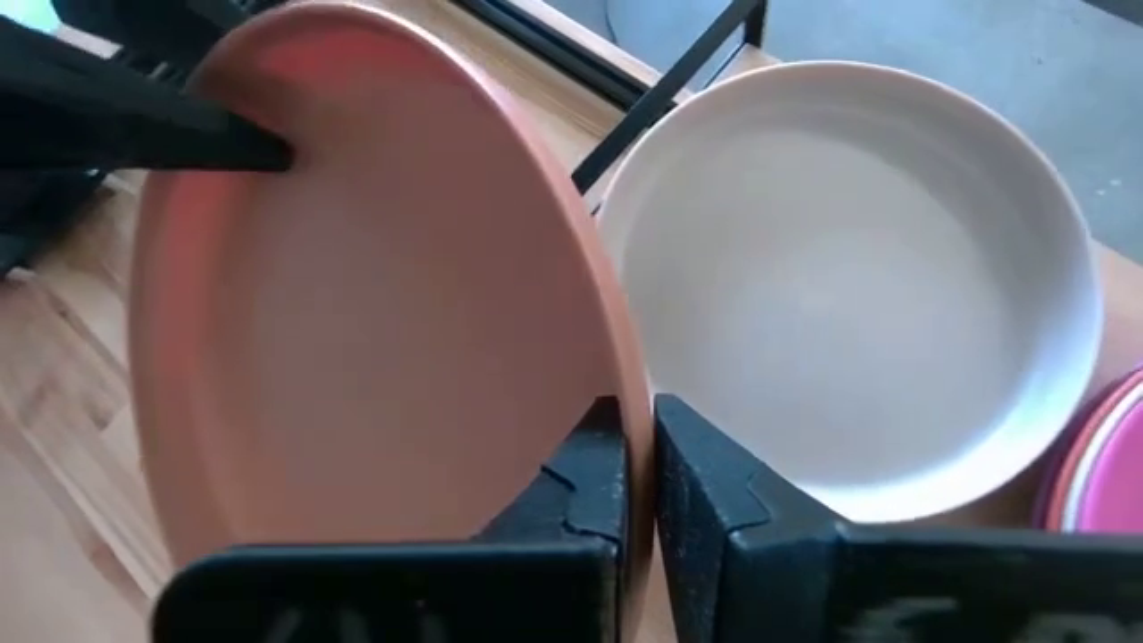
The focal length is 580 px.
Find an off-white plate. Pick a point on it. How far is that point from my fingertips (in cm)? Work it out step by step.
Where the fingertips would meet: at (637, 422), depth ≈ 10.9 cm
Off-white plate: at (858, 268), depth ≈ 25.3 cm
Forward = object depth − fingertip depth = 25.3 − 10.9 = 14.4 cm
Right of the fingertips ≈ 11.1 cm
Down from the fingertips ≈ -4.3 cm
Distance = √(forward² + right² + down²) = √(14.4² + 11.1² + (-4.3)²) = 18.7 cm
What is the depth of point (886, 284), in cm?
25.0
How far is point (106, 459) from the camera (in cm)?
43.5
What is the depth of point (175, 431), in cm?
18.4
